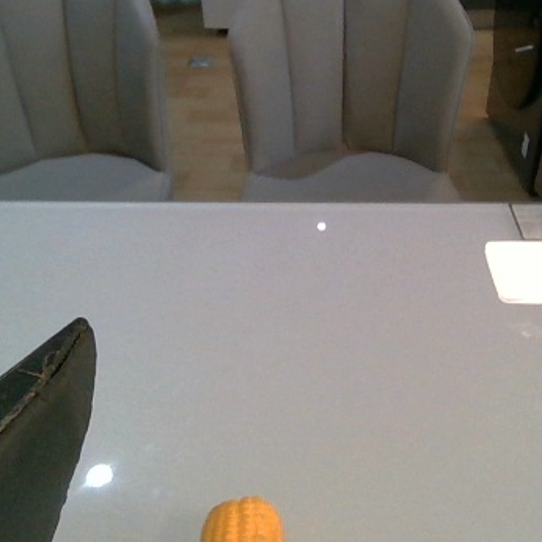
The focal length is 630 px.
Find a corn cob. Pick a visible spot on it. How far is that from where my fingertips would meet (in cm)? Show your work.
Where the fingertips would meet: at (349, 345), depth ≈ 10.0 cm
Corn cob: at (241, 536), depth ≈ 36.9 cm
Ahead = object depth − fingertip depth = 36.9 − 10.0 = 26.9 cm
Right of the fingertips ≈ -4.3 cm
Down from the fingertips ≈ 17.4 cm
Distance = √(ahead² + right² + down²) = √(26.9² + (-4.3)² + 17.4²) = 32.3 cm
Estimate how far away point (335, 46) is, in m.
1.232
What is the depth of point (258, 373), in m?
0.557
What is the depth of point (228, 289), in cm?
65.5
